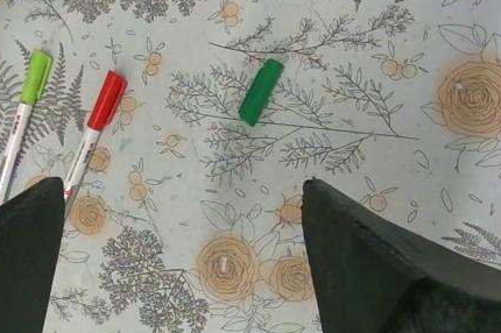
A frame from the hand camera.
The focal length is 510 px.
If image x increased to the left instead, would the x of the green cap near (268, 77) minus the x of the red cap near (113, 89) be negative or positive?
negative
From the viewpoint of someone facing the lens, which side is the red cap near (113, 89) on when compared to the green cap near (268, 77), right or left?
right
